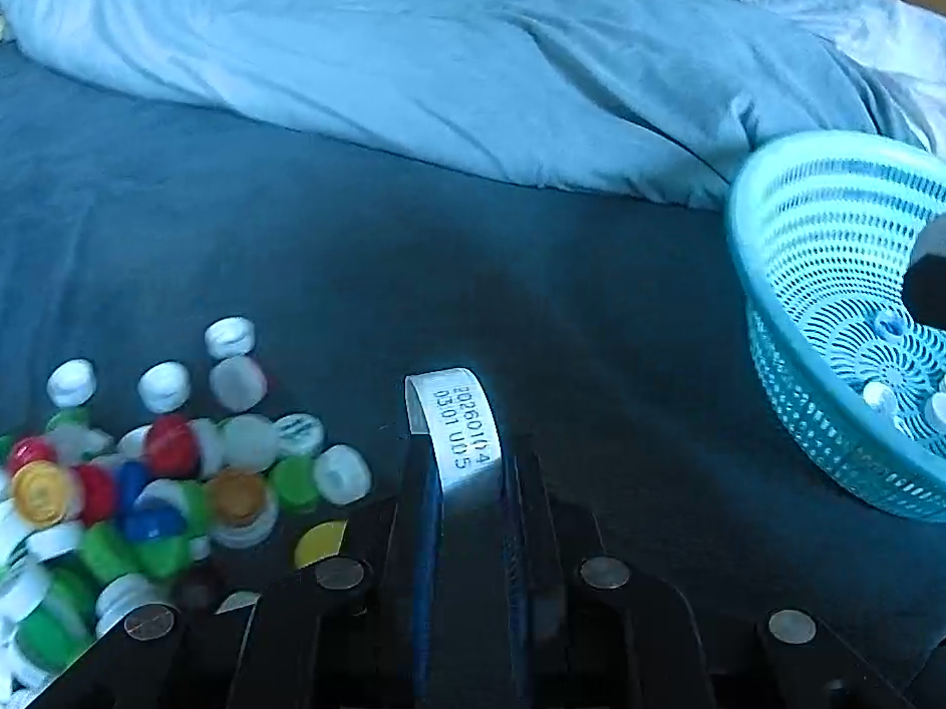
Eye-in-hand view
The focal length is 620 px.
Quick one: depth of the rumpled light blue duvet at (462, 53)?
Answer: Roughly 660 millimetres
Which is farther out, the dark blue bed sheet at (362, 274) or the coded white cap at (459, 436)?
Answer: The dark blue bed sheet
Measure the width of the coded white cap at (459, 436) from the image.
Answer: Roughly 14 millimetres
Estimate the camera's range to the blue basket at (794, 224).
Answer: Roughly 448 millimetres
